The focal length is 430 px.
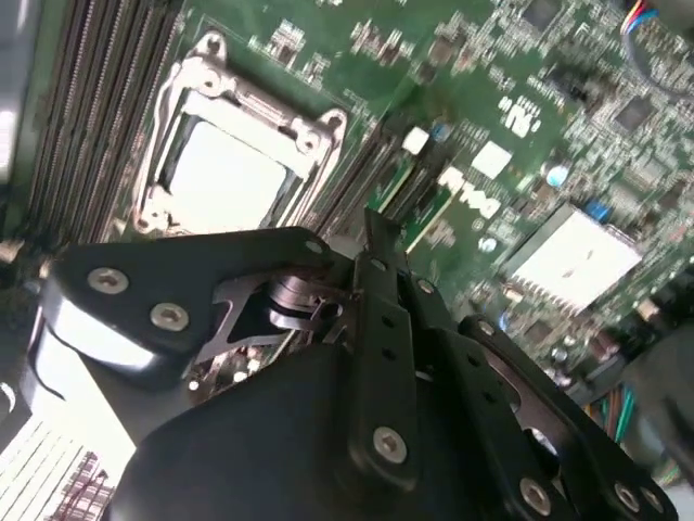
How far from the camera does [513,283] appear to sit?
0.731 ft

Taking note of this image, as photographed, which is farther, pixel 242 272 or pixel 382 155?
pixel 382 155

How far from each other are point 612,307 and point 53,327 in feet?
0.813

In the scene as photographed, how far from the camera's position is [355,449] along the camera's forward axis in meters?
0.061

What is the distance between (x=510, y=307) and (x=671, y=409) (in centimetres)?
8.1

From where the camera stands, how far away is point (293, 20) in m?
0.164

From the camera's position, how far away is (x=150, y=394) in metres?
0.071

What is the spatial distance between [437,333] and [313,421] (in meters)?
0.044

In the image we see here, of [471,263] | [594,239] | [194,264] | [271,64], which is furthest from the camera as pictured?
[471,263]

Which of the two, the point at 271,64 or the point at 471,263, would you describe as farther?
the point at 471,263

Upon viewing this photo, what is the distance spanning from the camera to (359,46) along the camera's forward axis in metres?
0.168

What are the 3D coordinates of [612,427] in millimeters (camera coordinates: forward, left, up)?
(221, -139, -89)

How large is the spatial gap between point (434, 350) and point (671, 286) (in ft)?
0.603

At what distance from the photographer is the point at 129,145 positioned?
193mm

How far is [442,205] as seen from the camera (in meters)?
0.168

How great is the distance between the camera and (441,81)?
0.173m

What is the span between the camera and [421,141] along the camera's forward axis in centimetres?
16.9

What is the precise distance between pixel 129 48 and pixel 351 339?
0.156 metres

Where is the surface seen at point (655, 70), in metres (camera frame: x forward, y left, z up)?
(0.167, -0.122, 0.073)

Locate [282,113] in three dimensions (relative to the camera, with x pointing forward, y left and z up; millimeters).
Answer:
(178, 26, 60)

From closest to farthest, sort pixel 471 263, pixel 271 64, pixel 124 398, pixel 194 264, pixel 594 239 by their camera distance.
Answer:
pixel 124 398 → pixel 194 264 → pixel 271 64 → pixel 594 239 → pixel 471 263

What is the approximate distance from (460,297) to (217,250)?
16.1cm
